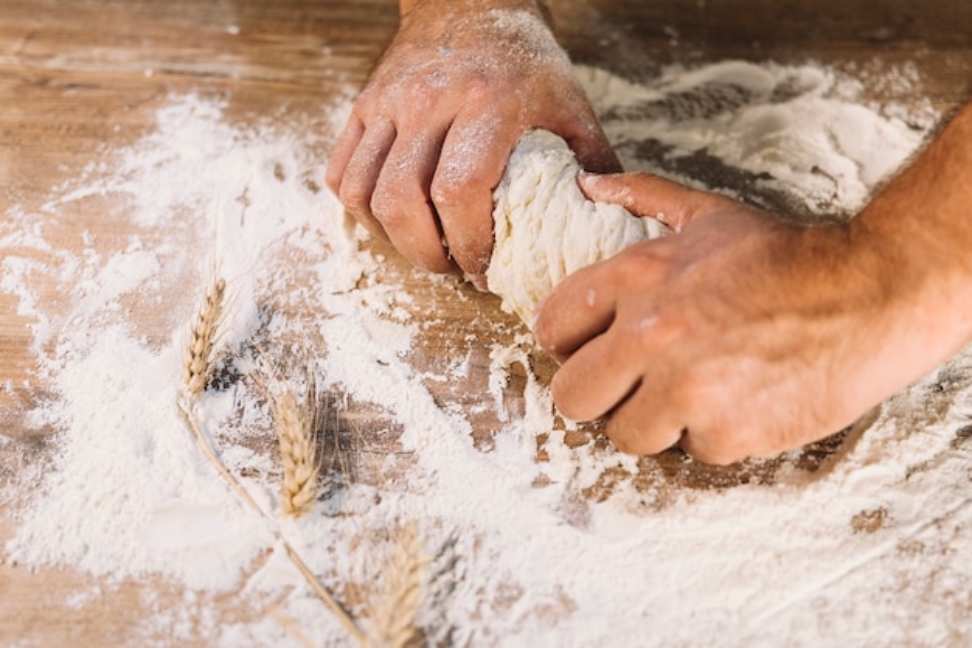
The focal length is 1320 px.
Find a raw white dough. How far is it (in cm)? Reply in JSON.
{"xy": [550, 224], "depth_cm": 53.0}
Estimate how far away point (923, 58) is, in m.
0.683
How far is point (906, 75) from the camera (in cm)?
67.2
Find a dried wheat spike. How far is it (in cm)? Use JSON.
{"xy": [297, 452], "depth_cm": 50.8}
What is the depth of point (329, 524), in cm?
50.8
